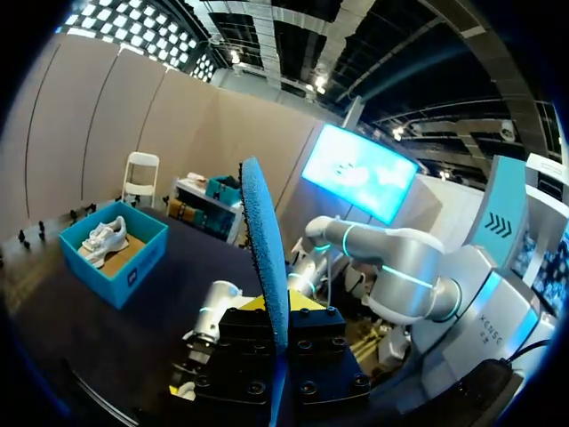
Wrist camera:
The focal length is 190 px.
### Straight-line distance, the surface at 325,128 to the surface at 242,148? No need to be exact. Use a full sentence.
distance from the surface at 325,128 to the surface at 242,148 is roughly 107 centimetres

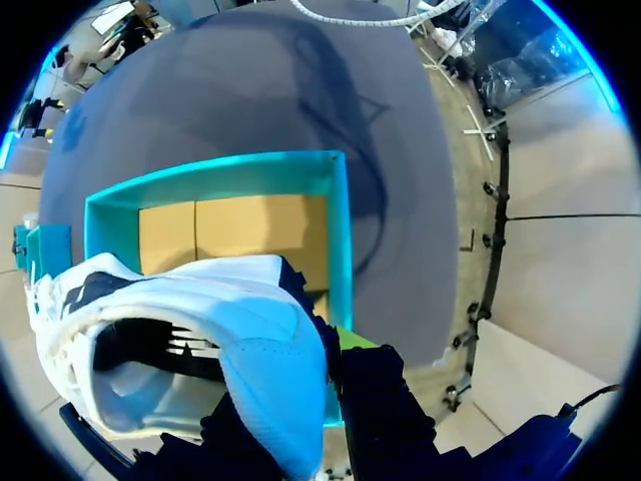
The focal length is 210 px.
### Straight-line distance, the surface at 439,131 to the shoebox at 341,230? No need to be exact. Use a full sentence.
distance from the surface at 439,131 to the shoebox at 341,230 is roughly 33 centimetres

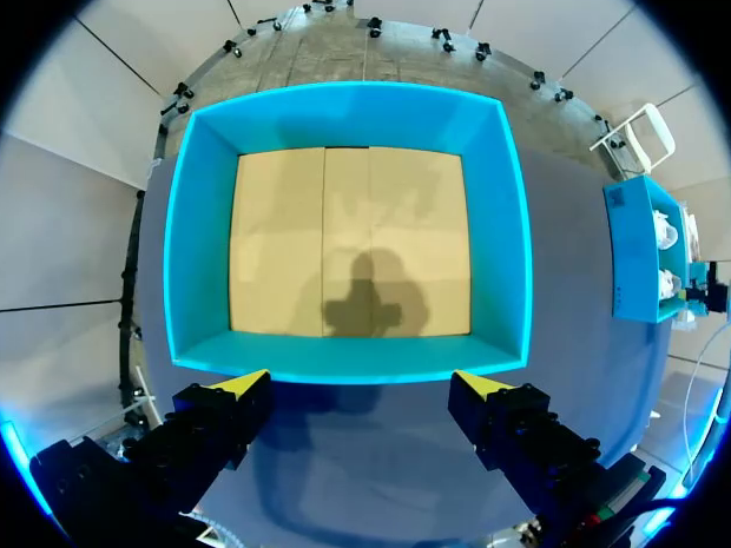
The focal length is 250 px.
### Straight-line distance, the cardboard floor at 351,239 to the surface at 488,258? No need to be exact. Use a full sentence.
distance from the cardboard floor at 351,239 to the surface at 488,258 is roughly 18 centimetres

